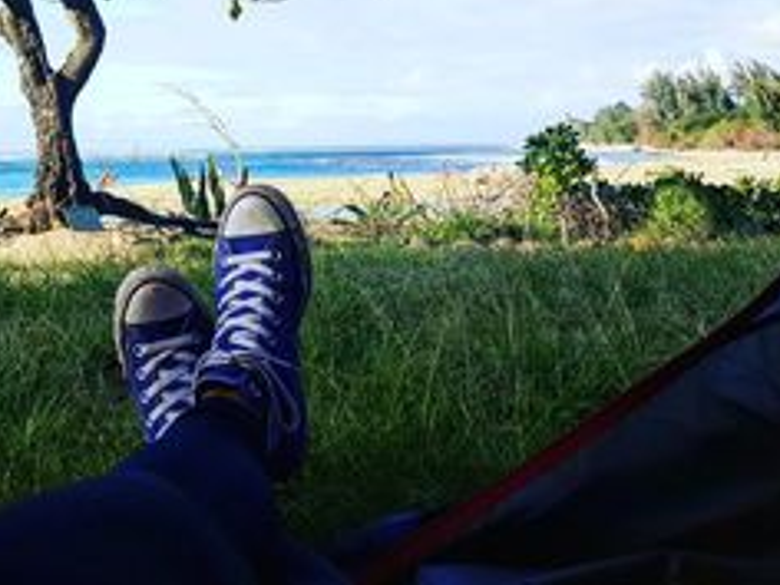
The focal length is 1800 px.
> depth of the sneaker near column 262, row 322
roughly 5.0 feet
> Determine whether the spot at pixel column 252, row 226 is positioned farther from the camera than the spot at pixel column 609, row 441. (yes/no)
yes
> How far does the spot at pixel column 692, row 437 lie from the point of view of this shot?
roughly 4.6 feet
> Estimate depth: the spot at pixel column 775, row 441.
roughly 4.6 feet
